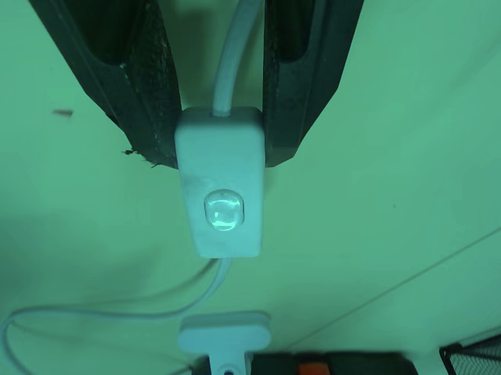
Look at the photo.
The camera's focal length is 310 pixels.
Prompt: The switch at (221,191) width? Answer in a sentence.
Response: Measured across, the switch at (221,191) comes to 2.3 cm.

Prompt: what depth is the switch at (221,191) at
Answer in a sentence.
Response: The switch at (221,191) is at a depth of 8.6 cm.

